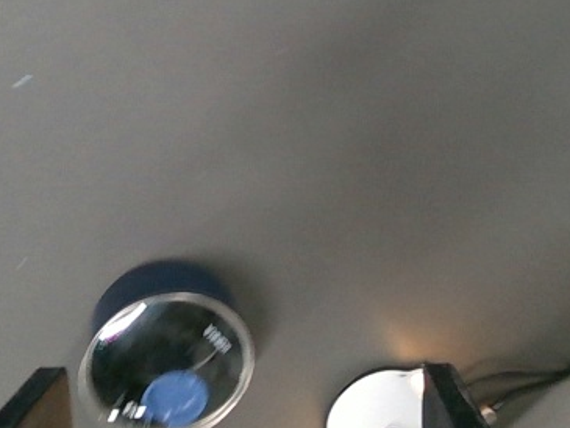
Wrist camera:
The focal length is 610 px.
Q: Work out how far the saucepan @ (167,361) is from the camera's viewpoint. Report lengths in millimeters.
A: 630 millimeters
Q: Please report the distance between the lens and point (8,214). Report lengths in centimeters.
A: 60.5 centimeters
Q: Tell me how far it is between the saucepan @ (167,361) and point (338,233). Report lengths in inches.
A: 9.3 inches
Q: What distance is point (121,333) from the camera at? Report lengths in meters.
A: 0.602 meters
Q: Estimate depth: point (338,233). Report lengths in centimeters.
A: 71.1 centimeters
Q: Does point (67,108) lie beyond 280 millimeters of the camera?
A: yes
